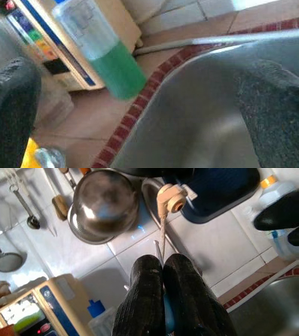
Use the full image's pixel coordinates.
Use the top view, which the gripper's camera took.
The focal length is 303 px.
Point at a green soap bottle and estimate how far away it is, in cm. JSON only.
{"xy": [98, 50], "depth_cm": 42.0}
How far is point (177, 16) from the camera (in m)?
0.540
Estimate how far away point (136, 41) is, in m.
0.562
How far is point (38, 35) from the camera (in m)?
0.483
